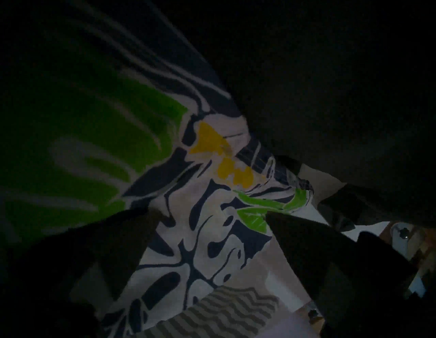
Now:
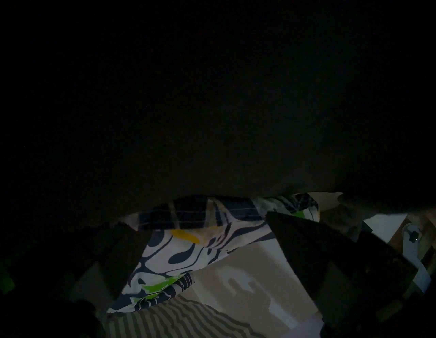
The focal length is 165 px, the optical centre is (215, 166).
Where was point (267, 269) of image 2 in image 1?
[270, 241]
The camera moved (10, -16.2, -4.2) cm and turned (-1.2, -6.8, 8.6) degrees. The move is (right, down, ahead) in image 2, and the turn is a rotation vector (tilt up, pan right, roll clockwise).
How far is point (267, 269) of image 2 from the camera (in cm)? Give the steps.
Same point in image 1: (270, 241)
Lens distortion: too large to triangulate
Depth ≈ 56.2 cm
